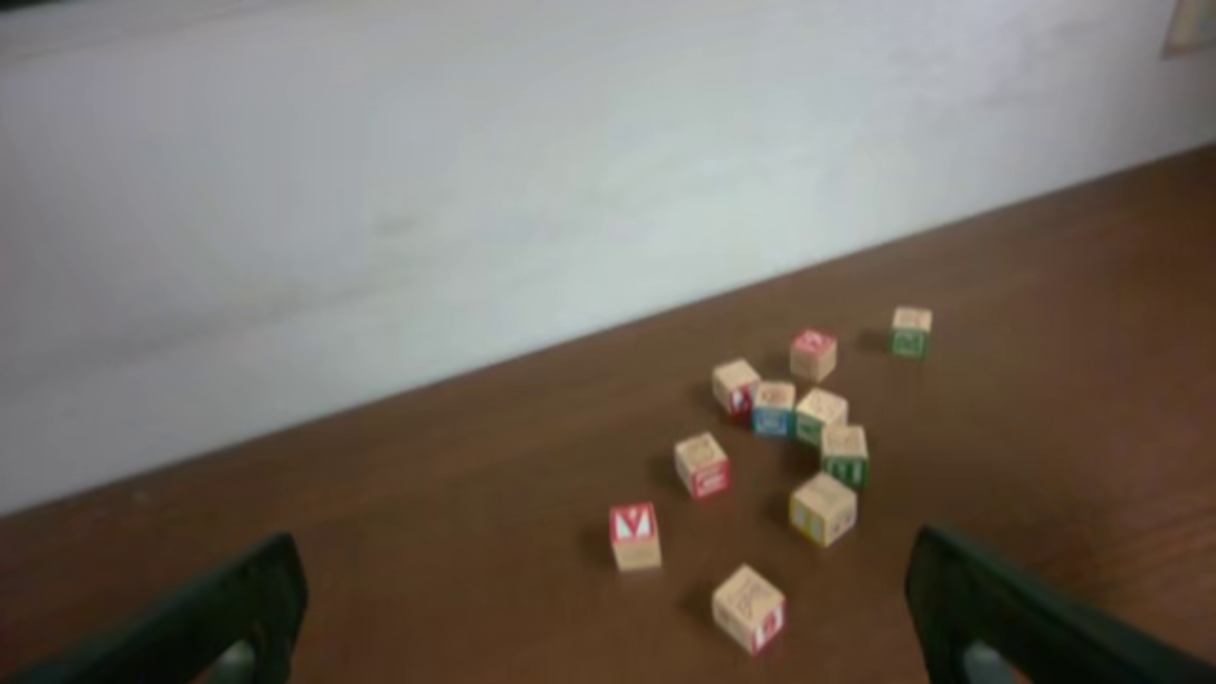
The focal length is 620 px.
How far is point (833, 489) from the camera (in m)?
0.41
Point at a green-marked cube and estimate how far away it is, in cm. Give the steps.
Location: (914, 320)
Edges: (907, 355), (914, 308)
Apparent size = √((914 − 907)² + (355 − 308)²) = 48 px
Real size ≈ 4.2 cm
Depth = focal length × real size ÷ apparent size = 620 × 4.2 ÷ 48 = 54.2 cm
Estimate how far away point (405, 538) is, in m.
0.48
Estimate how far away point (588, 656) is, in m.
0.38
